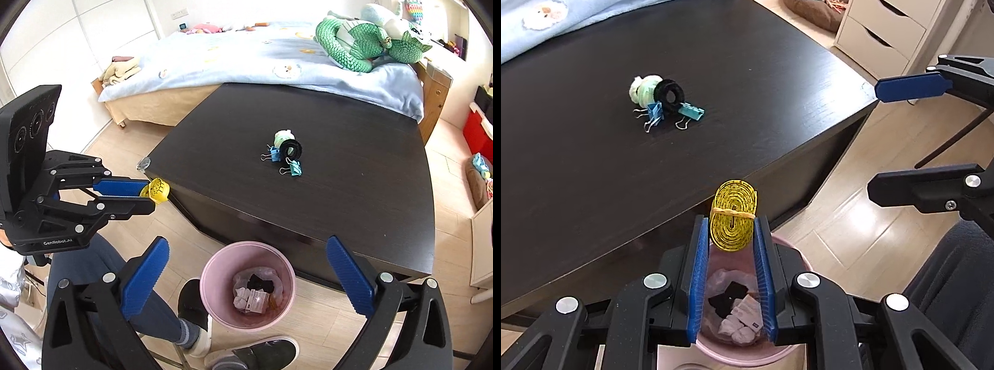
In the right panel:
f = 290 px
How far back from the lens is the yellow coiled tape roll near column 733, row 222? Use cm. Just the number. 12
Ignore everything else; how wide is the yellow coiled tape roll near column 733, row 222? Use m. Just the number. 0.02
